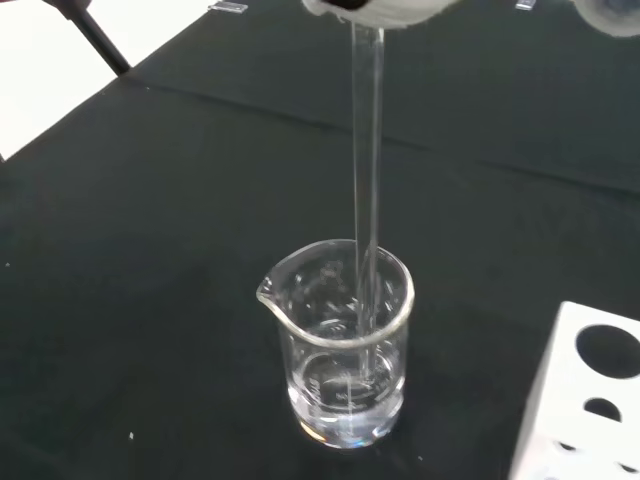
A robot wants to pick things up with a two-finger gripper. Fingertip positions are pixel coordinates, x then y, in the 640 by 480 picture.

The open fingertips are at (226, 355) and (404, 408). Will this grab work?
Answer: No

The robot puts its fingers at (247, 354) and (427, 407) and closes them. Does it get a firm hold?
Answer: No

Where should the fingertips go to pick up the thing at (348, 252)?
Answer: [[245, 329], [425, 323]]

